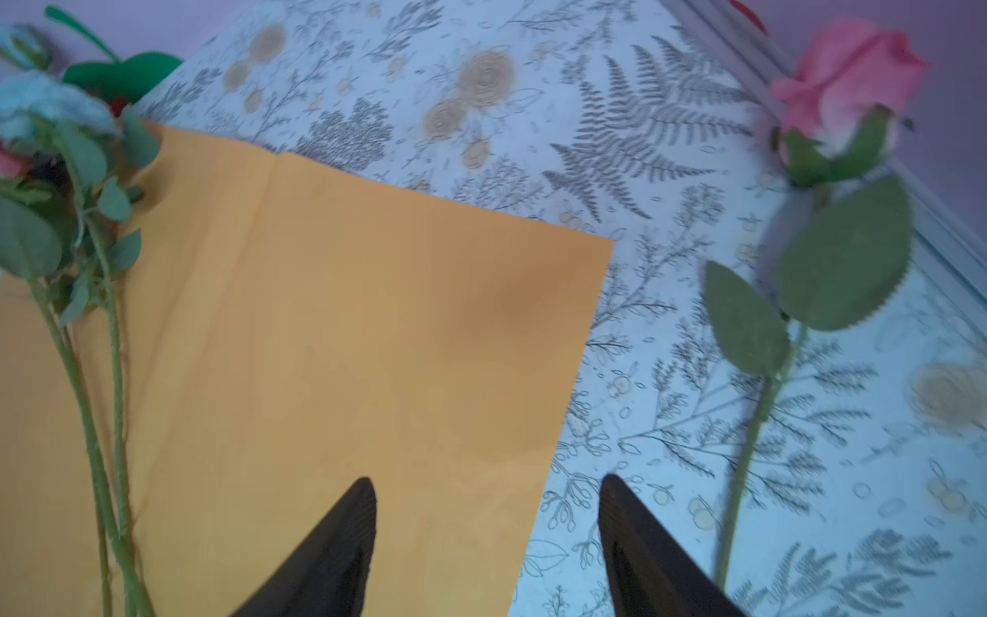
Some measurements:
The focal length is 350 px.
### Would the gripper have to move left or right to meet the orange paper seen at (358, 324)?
left

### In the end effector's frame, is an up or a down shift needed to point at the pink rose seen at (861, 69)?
up

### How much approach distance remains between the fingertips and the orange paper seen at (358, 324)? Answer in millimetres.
145 millimetres

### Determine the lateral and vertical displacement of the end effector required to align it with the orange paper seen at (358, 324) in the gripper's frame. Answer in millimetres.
left by 87 millimetres; down by 34 millimetres

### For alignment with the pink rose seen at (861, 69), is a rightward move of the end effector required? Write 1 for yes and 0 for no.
1

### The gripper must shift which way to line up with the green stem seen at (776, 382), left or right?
right

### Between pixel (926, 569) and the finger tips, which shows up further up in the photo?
the finger tips

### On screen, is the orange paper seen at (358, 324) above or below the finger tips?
above

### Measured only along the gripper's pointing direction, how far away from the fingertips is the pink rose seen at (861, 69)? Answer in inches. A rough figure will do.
5 inches

